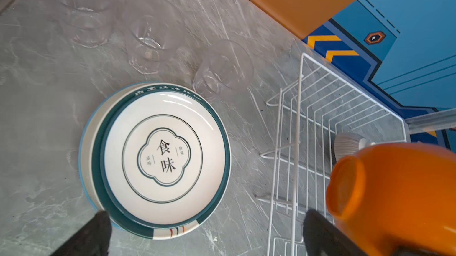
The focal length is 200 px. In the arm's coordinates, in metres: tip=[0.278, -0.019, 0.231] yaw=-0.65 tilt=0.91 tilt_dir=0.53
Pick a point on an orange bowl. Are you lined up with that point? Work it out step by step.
Orange bowl: at (405, 197)
Where the gripper would land if lowered straight down: (141, 200)
Offset right in the image ≈ 0.144 m
Offset up in the image ≈ 0.008 m
Image right, in the arm's axes = (cos(yaw), sin(yaw)) = (cos(-0.65), sin(-0.65)) = (0.796, -0.605)
Image up, in the arm's axes = (-sin(yaw), cos(yaw)) = (0.605, 0.796)
Move = offset right · image right + offset up · image up = 0.144 · (0.796, -0.605) + 0.008 · (0.605, 0.796) = (0.119, -0.081) m
Target = tip + move = (0.278, -0.019) + (0.119, -0.081) = (0.397, -0.100) m
Distance to move = √(0.119² + (-0.081)²) = 0.144 m
Lined up (within 0.02 m)? 0.144 ≥ 0.02, so no
